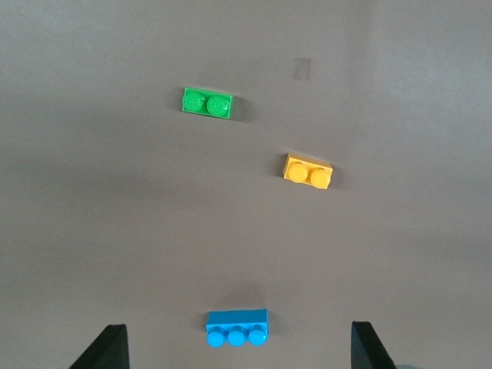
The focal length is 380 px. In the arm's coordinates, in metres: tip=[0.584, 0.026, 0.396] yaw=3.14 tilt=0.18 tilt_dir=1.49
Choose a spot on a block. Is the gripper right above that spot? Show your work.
Block: at (239, 326)
Going straight down, the gripper lands at: (261, 157)
Error right in the image ≈ -0.040 m
Error up in the image ≈ -0.256 m
Image right, in the arm's axes = (cos(yaw), sin(yaw)) = (cos(3.14), sin(3.14)) = (-1.000, 0.002)
Image up, in the arm's axes = (-sin(yaw), cos(yaw)) = (-0.002, -1.000)
Move = error right * image right + error up * image up = -0.040 * (-1.000, 0.002) + (-0.256) * (-0.002, -1.000) = (0.041, 0.256) m
New position = tip + move = (0.584, 0.026) + (0.041, 0.256) = (0.625, 0.282) m
Distance to move = sqrt(0.041^2 + 0.256^2) = 0.259 m
Lined up (within 0.02 m)? 0.259 >= 0.02, so no
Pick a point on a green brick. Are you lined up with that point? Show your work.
Green brick: at (202, 102)
Going straight down, the gripper lands at: (261, 157)
Error right in the image ≈ -0.074 m
Error up in the image ≈ 0.082 m
Image right, in the arm's axes = (cos(yaw), sin(yaw)) = (cos(3.14), sin(3.14)) = (-1.000, 0.002)
Image up, in the arm's axes = (-sin(yaw), cos(yaw)) = (-0.002, -1.000)
Move = error right * image right + error up * image up = -0.074 * (-1.000, 0.002) + 0.082 * (-0.002, -1.000) = (0.074, -0.082) m
New position = tip + move = (0.584, 0.026) + (0.074, -0.082) = (0.658, -0.056) m
Distance to move = sqrt(0.074^2 + (-0.082)^2) = 0.110 m
Lined up (within 0.02 m)? 0.110 >= 0.02, so no
